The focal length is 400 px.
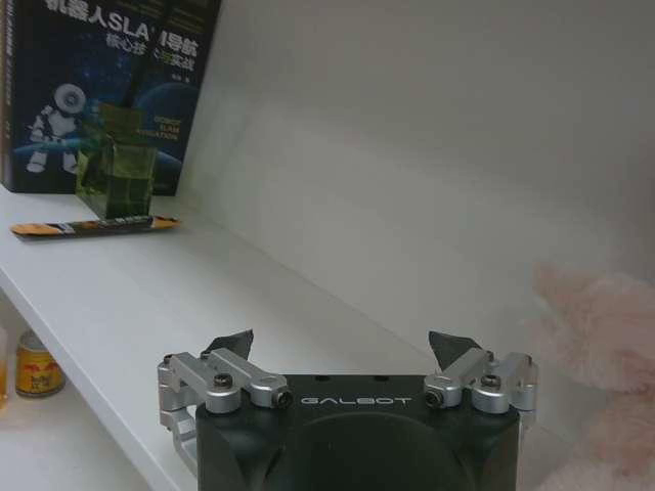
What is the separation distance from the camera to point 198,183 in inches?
20.48

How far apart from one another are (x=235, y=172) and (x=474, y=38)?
288 millimetres

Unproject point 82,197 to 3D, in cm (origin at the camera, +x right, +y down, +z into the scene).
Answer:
(-27.5, -5.9, 45.2)

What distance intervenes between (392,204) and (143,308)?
0.224m

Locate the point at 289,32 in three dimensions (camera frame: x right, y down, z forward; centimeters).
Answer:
(-3.5, -22.0, 40.2)

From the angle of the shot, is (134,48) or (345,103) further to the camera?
(134,48)

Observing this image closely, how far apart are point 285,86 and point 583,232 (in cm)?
30.5

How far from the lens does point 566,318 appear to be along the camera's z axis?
7.62 inches

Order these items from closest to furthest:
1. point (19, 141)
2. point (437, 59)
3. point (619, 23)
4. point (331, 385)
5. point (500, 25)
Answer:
point (331, 385), point (619, 23), point (500, 25), point (437, 59), point (19, 141)

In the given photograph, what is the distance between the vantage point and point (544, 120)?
28.1cm

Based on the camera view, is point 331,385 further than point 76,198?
No

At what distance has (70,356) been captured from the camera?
0.242 meters

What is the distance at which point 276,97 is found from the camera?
0.423 meters

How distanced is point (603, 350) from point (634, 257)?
11.4cm

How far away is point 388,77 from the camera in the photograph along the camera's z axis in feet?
1.135

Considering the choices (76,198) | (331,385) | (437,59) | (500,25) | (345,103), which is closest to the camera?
(331,385)

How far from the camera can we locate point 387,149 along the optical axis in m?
0.355

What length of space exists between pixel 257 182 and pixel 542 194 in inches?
11.43

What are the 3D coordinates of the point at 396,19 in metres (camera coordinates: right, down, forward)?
(0.062, -0.194, 0.335)

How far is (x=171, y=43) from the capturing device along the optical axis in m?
0.454

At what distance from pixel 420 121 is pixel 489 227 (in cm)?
10.5

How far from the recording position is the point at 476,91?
1.002 ft
